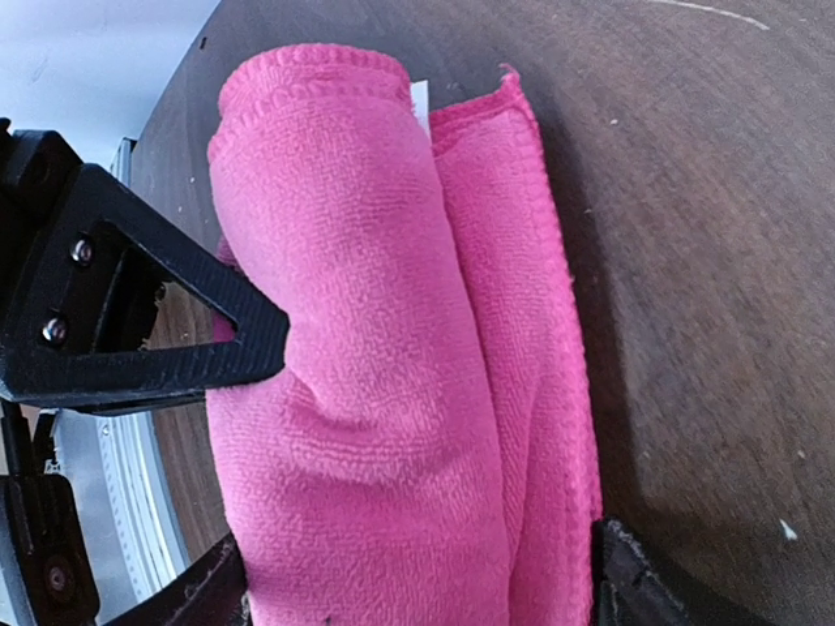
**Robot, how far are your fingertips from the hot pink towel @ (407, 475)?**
around 1.0 inches

